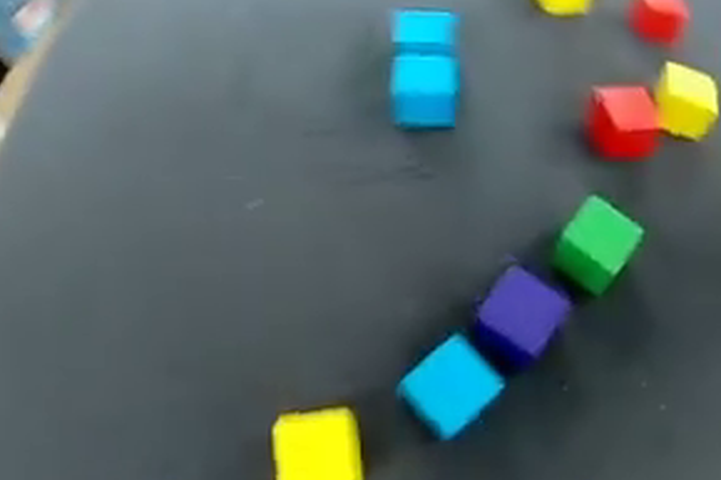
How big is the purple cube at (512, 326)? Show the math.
Real span ≈ 3.6 cm
Edges: (495, 352), (542, 282)
Span in pixels = √((542 − 495)² + (352 − 282)²) = 84 px
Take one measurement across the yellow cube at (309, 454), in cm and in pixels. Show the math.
Real span ≈ 3.5 cm
Edges: (273, 459), (360, 449)
Span in pixels = √((360 − 273)² + (459 − 449)²) = 88 px
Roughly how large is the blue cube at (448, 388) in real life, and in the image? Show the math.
Real span ≈ 3.5 cm
Edges: (420, 417), (481, 356)
Span in pixels = √((481 − 420)² + (417 − 356)²) = 86 px
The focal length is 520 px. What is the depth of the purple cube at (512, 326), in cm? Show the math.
Depth = focal length × real span ÷ span in pixels = 520 × 3.6 ÷ 84 = 22.3 cm
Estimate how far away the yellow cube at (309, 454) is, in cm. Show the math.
Depth = focal length × real span ÷ span in pixels = 520 × 3.5 ÷ 88 = 20.7 cm
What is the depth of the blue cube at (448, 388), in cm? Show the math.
Depth = focal length × real span ÷ span in pixels = 520 × 3.5 ÷ 86 = 21.2 cm
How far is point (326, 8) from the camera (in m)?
0.331
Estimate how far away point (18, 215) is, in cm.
29.6
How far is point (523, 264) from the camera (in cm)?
25.4
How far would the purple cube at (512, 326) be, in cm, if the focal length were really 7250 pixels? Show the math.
Depth = focal length × real span ÷ span in pixels = 7250 × 3.6 ÷ 84 = 310.7 cm
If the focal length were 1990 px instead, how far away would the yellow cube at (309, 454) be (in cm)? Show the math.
Depth = focal length × real span ÷ span in pixels = 1990 × 3.5 ÷ 88 = 79.1 cm
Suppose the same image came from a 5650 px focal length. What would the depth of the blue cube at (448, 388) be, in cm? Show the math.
Depth = focal length × real span ÷ span in pixels = 5650 × 3.5 ÷ 86 = 229.9 cm
